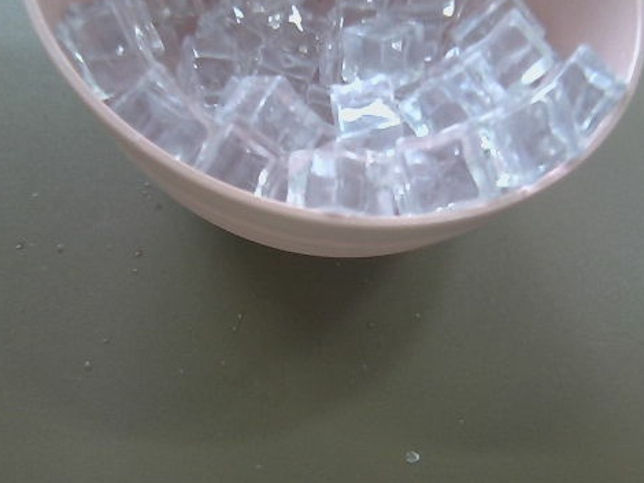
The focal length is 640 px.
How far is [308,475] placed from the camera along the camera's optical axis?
0.188 meters

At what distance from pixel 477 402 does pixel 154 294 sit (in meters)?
0.110

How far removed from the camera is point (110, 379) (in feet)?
0.641

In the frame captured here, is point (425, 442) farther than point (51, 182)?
No

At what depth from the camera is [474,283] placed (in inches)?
8.63

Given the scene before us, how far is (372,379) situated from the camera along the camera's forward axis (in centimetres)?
20.2

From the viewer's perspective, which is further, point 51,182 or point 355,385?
point 51,182

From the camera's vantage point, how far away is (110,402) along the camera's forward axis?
7.57 inches

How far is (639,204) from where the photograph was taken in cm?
24.0

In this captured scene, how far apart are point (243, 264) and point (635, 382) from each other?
13.7 cm

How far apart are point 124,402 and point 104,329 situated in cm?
2.5

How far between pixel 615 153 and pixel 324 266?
4.98 inches

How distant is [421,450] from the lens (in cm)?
19.4

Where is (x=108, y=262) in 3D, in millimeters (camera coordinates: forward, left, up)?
(212, 70, -7)

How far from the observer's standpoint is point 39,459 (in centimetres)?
18.4

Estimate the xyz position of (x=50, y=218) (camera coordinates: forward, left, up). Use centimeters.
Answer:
(21.7, 9.1, 0.8)

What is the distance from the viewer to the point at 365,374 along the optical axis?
20.2 cm

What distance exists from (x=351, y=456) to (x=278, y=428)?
2.4 centimetres

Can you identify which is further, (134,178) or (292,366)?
(134,178)

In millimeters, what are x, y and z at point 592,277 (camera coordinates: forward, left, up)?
(225, -97, -13)

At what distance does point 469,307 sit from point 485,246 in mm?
24
